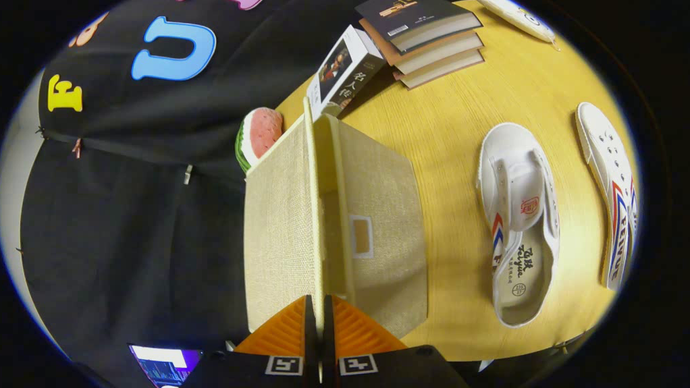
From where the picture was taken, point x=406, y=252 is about 24.6 centimetres away.
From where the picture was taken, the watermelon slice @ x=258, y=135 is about 58.6 centimetres away.
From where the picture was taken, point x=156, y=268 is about 68.5 centimetres away.
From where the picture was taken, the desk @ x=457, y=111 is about 29.8 centimetres away.
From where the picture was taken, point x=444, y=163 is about 30.7 centimetres away.
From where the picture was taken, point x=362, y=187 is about 20.9 centimetres away.
